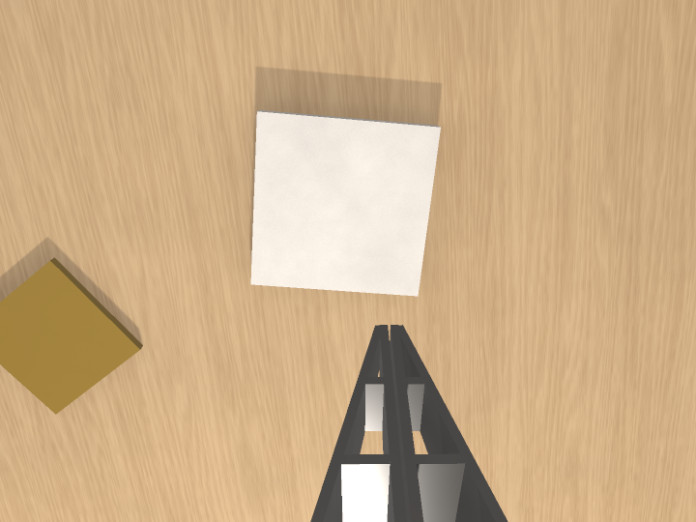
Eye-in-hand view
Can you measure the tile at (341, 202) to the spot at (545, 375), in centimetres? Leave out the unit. 18.7
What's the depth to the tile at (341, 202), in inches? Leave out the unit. 13.7
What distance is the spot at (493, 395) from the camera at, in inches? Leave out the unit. 16.0
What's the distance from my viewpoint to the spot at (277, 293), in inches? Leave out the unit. 14.8
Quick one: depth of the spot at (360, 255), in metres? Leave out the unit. 0.359
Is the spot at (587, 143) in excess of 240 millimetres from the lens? yes
